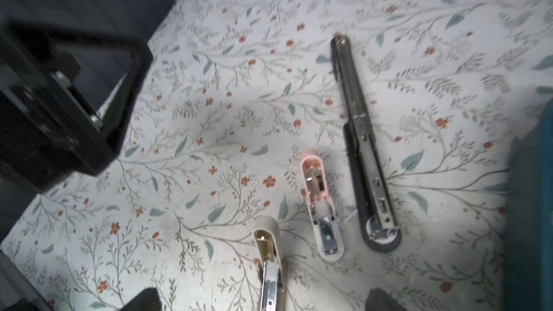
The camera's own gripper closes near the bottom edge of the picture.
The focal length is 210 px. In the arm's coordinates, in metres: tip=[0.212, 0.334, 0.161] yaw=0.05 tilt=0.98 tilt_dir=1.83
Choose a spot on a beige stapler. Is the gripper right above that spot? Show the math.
Beige stapler: at (269, 273)
Going straight down, the gripper lands at: (304, 298)
Offset right in the picture ~ -0.033 m
Offset up in the picture ~ 0.023 m
Picture right, in the arm's axes = (cos(yaw), sin(yaw)) = (cos(0.05), sin(0.05)) = (0.999, 0.050)
Picture up, in the arm's axes = (-sin(yaw), cos(yaw)) = (-0.050, 0.999)
Move = offset right * picture right + offset up * picture up = -0.033 * (0.999, 0.050) + 0.023 * (-0.050, 0.999) = (-0.034, 0.021) m
Target = tip + move = (0.212, 0.334) + (-0.034, 0.021) = (0.178, 0.355) m
Length of the move = sqrt((-0.034)**2 + 0.021**2) = 0.040 m
Lined up (within 0.02 m)? 0.040 >= 0.02, so no
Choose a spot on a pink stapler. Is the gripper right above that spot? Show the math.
Pink stapler: at (321, 204)
Going straight down, the gripper lands at: (304, 298)
Offset right in the picture ~ 0.029 m
Offset up in the picture ~ 0.085 m
Picture right, in the arm's axes = (cos(yaw), sin(yaw)) = (cos(0.05), sin(0.05)) = (0.999, 0.050)
Picture up, in the arm's axes = (-sin(yaw), cos(yaw)) = (-0.050, 0.999)
Move = offset right * picture right + offset up * picture up = 0.029 * (0.999, 0.050) + 0.085 * (-0.050, 0.999) = (0.025, 0.086) m
Target = tip + move = (0.212, 0.334) + (0.025, 0.086) = (0.237, 0.420) m
Length of the move = sqrt(0.025**2 + 0.086**2) = 0.090 m
Lined up (within 0.02 m)? 0.090 >= 0.02, so no
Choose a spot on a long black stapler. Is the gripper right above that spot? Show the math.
Long black stapler: at (362, 151)
Going straight down, the gripper lands at: (304, 298)
Offset right in the picture ~ 0.082 m
Offset up in the picture ~ 0.136 m
Picture right, in the arm's axes = (cos(yaw), sin(yaw)) = (cos(0.05), sin(0.05)) = (0.999, 0.050)
Picture up, in the arm's axes = (-sin(yaw), cos(yaw)) = (-0.050, 0.999)
Move = offset right * picture right + offset up * picture up = 0.082 * (0.999, 0.050) + 0.136 * (-0.050, 0.999) = (0.075, 0.140) m
Target = tip + move = (0.212, 0.334) + (0.075, 0.140) = (0.287, 0.474) m
Length of the move = sqrt(0.075**2 + 0.140**2) = 0.159 m
Lined up (within 0.02 m)? 0.159 >= 0.02, so no
